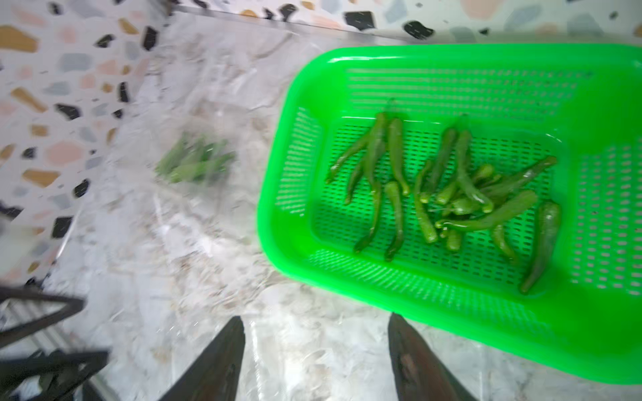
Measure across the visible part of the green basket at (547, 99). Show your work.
Actual size ~ 26.7 cm
Edge pixels: (449, 45), (449, 330)
Size in pixels = 330 - 45 = 285 px
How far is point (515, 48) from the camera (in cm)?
22.2
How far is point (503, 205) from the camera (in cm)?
25.4
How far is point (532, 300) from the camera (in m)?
0.248
